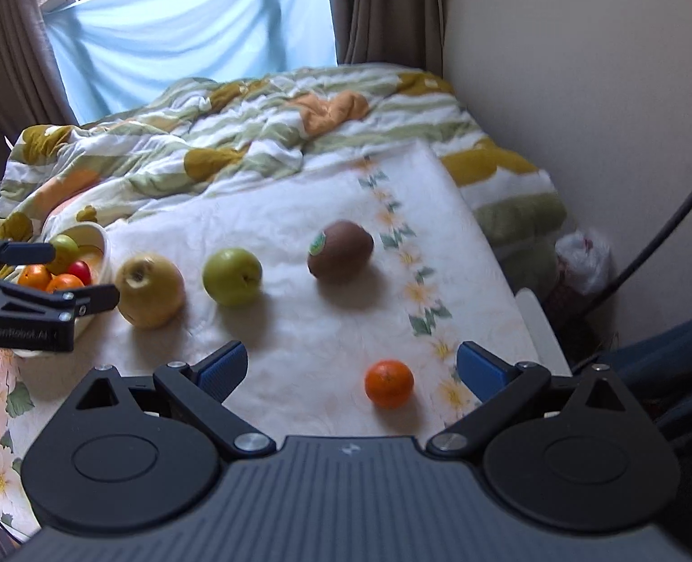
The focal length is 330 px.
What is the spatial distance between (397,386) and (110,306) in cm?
19.7

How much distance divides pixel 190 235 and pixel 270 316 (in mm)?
150

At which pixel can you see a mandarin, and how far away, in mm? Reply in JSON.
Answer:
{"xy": [388, 383], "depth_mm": 222}

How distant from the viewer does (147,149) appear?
2.552 ft

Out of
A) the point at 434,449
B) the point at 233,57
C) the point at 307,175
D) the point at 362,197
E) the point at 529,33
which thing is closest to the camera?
the point at 434,449

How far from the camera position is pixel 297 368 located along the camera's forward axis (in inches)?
10.21

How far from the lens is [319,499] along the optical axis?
4.4 cm

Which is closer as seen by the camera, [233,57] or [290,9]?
[290,9]

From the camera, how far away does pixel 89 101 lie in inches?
42.54

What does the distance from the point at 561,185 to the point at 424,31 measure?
0.88 meters

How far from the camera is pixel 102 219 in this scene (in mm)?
645

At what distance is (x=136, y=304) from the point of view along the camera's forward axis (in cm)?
25.0

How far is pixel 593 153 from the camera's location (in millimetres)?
557

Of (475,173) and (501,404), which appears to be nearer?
(501,404)

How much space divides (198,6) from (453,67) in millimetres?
1079

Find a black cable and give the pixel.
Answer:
(652, 249)

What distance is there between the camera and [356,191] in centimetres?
37.9

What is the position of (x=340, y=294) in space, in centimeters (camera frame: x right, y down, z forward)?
(-0.5, 1.2, 29.8)

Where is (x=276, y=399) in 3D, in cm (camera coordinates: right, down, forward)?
(-5.3, 9.1, 24.5)
